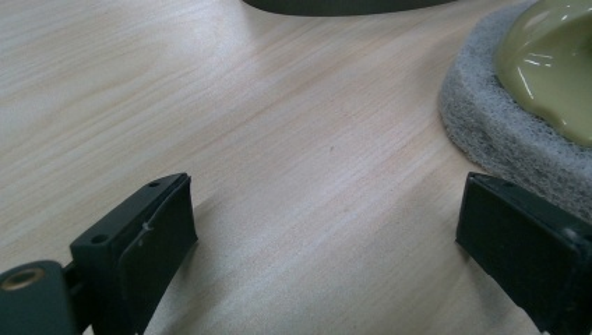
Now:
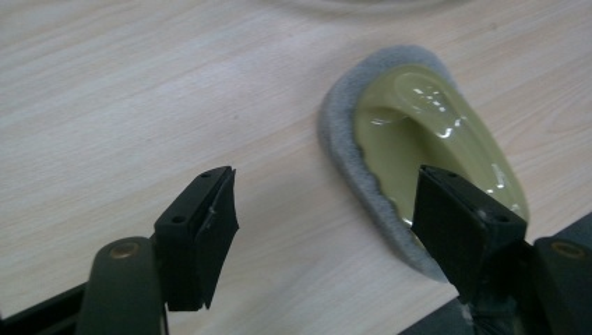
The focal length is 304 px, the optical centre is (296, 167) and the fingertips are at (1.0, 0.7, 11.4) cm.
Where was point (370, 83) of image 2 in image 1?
[500, 41]
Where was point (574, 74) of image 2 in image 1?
out of view
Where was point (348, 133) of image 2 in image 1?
[509, 103]
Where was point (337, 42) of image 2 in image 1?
[422, 47]
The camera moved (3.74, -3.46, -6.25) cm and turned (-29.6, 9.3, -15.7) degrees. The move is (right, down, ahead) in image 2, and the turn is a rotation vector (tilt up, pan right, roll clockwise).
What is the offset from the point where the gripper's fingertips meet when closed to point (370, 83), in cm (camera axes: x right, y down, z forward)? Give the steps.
Same point in image 1: (500, 41)
Lens distortion: small
Corrected for the turn = (500, 41) rotated by (29.6, -9.3, 15.7) degrees = (549, -97)
Shift in y = -97 - 83 = -180 px
Pixels from centre = -97 - 167 = -264 px
Depth = (focal length · move down - pixels from centre · move ahead) / shift = (304 · (-3.46) - (-264) · (-6.25)) / (-180) = (-1051.84 - 1650) / (-180) = -2701.84 / (-180) = 15.0 cm
Right of the camera = (x - centre x) · depth / focal length = (370 - 296) · 15.0 / 304 = 3.7 cm
Down from the camera = (y - centre y) · depth / focal length = (83 - 167) · 15.0 / 304 = -4.1 cm
Offset = (right, down, depth) - fingertips = (3.7, -4.1, 15.0) - (1.0, 0.7, 11.4) = (2.7, -4.8, 3.6) cm
If I closed now, would that point be between the fingertips? no
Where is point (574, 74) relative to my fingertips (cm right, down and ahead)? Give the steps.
Same point in image 1: out of view, so can't triangulate
Estimated depth ≈ 20.9 cm
Right of the camera ≈ 19.3 cm
Down from the camera ≈ -6.5 cm
Offset = (right, down, depth) - fingertips = (19.3, -6.5, 20.9) - (1.0, 0.7, 11.4) = (18.3, -7.2, 9.5) cm
If I closed now, would that point be between the fingertips? no
